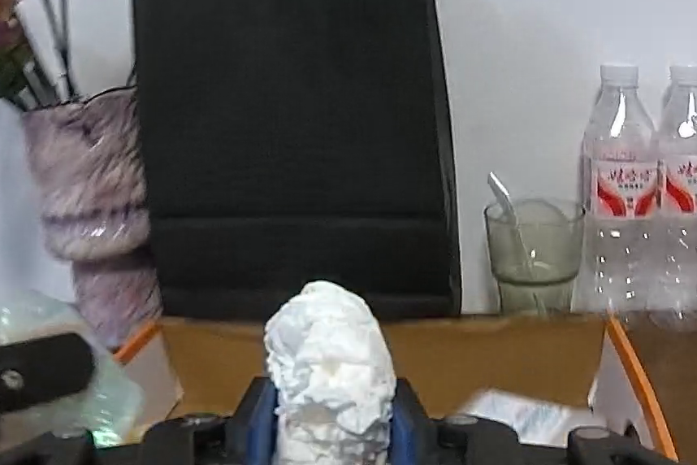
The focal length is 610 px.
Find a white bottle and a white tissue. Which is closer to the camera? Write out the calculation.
White bottle: pixel (690, 135), depth: about 41.6 cm
White tissue: pixel (329, 366), depth: about 12.4 cm
Depths: 12.4 < 41.6
Closer to the camera: white tissue
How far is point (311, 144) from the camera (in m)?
0.444
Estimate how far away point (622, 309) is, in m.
0.485
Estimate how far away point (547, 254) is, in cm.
48.5
